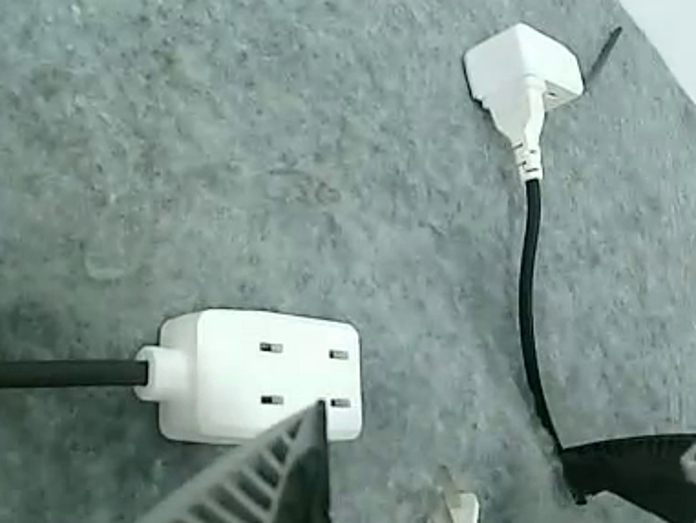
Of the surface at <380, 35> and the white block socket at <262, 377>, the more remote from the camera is the surface at <380, 35>.
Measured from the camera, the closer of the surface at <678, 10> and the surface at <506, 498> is the surface at <506, 498>.
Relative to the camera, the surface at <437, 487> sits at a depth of 24.7 cm.
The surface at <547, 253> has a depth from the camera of 33.9 cm.
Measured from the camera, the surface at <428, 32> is 31.6 cm away.
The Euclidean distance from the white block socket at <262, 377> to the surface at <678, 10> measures 39.8 cm.
